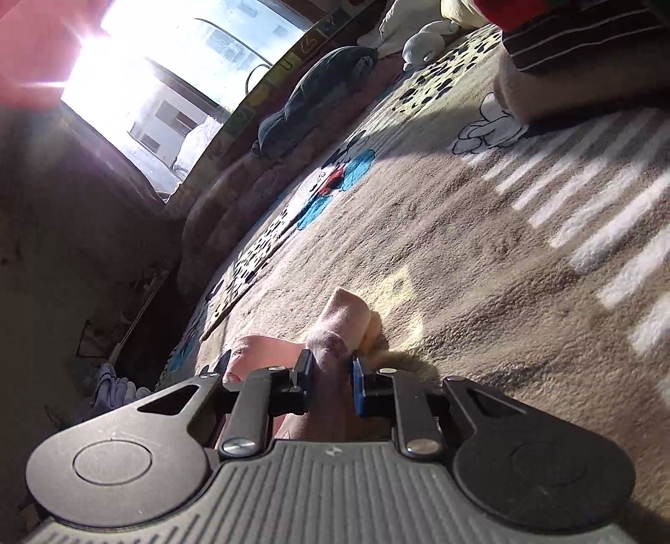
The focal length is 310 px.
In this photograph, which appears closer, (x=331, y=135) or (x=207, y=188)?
(x=331, y=135)

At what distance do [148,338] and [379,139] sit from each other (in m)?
1.520

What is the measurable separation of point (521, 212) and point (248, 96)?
1491 mm

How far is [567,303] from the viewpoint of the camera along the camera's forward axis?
0.098m

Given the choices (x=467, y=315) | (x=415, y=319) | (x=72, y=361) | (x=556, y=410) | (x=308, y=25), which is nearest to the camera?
(x=556, y=410)

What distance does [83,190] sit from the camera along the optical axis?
143.1 cm

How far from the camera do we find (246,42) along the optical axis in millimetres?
1178

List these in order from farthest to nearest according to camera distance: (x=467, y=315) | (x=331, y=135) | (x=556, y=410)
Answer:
(x=331, y=135)
(x=467, y=315)
(x=556, y=410)

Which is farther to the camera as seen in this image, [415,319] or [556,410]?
[415,319]

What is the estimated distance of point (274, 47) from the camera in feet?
3.968

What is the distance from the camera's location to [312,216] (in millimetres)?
503

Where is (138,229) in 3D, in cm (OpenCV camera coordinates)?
(-118.3, -31.8, 162.8)

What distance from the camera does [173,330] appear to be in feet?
5.117

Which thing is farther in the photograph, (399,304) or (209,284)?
(209,284)

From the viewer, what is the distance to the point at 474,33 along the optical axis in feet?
1.570

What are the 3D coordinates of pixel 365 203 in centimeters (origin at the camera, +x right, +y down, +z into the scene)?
(3.7, -8.6, 33.4)

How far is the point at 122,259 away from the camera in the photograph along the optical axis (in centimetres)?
174.2

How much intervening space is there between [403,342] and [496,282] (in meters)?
0.061

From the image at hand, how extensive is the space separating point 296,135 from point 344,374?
40.99 inches

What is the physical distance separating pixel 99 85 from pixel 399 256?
2.124 metres

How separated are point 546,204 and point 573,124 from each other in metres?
0.077

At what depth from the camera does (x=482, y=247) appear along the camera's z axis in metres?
0.158

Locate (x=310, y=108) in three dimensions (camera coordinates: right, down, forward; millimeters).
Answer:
(-71, -596, 954)
